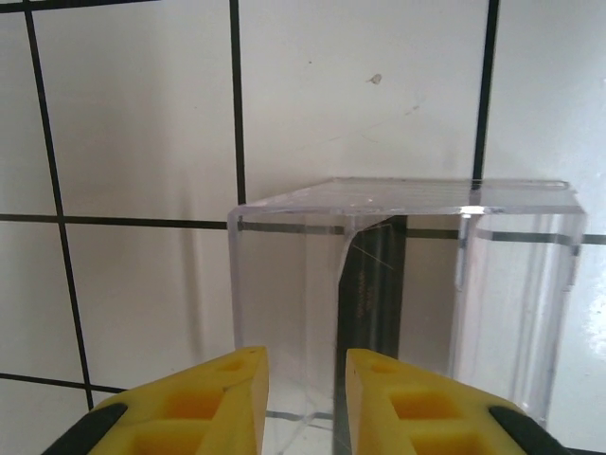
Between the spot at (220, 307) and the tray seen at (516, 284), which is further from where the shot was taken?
the spot at (220, 307)
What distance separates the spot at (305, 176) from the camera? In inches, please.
6.4 inches
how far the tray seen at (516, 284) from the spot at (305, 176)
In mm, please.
100 millimetres
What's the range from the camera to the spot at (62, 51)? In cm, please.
17.2 centimetres
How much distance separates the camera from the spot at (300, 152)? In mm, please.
162 millimetres
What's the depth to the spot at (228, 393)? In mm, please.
68 millimetres
